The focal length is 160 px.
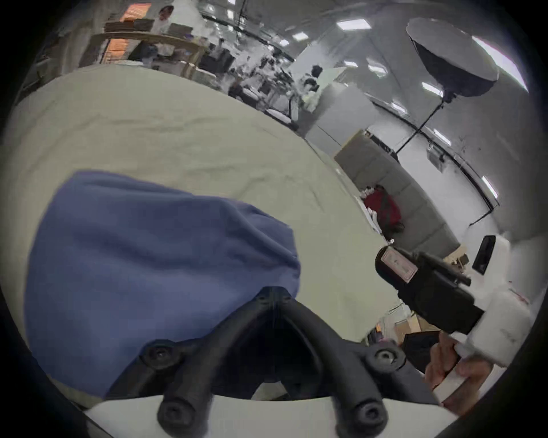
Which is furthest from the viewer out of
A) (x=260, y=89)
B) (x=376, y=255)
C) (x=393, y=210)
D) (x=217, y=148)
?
(x=260, y=89)

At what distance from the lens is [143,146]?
0.186 m

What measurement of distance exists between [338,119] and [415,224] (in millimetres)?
2864

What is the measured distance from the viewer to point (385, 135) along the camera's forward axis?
534.8cm

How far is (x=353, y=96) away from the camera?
2.278m

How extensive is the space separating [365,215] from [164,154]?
787 millimetres

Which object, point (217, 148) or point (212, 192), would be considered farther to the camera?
point (217, 148)

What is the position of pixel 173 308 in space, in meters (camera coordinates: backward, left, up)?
(-0.099, 0.079, -0.070)

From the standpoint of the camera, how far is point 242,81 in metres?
2.581

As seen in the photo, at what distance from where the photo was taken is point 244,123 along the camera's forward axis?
52.6cm

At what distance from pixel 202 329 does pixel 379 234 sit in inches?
31.17

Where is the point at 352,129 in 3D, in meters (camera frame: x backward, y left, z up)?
(-2.824, -1.625, 1.885)

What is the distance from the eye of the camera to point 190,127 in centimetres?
29.6

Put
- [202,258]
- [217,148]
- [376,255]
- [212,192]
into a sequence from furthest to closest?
[376,255]
[217,148]
[212,192]
[202,258]

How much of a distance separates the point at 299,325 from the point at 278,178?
345mm

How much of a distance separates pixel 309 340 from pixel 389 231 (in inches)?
34.85

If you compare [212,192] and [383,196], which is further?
[383,196]

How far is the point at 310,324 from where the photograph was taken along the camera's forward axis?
0.068m

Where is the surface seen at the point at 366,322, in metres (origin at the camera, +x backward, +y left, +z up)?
(-0.240, -0.177, -0.200)

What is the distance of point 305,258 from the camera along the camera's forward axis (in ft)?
0.840

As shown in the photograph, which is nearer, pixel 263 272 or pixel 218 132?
pixel 263 272

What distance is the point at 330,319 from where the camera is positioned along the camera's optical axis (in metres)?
0.202

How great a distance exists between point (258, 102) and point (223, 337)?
409.0 centimetres
